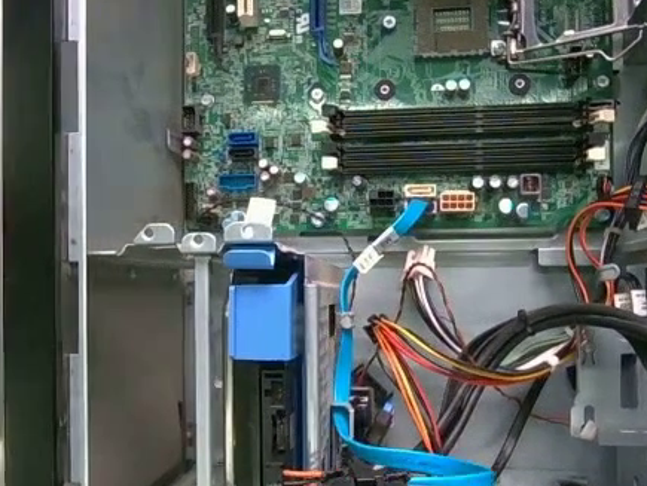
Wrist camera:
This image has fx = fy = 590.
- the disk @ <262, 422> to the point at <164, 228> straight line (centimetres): 8
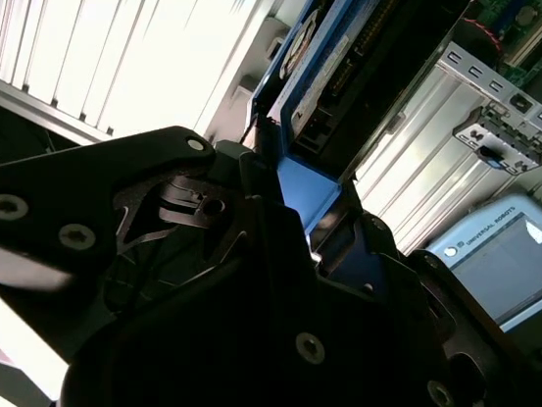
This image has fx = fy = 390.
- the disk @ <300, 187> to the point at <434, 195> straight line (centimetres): 49
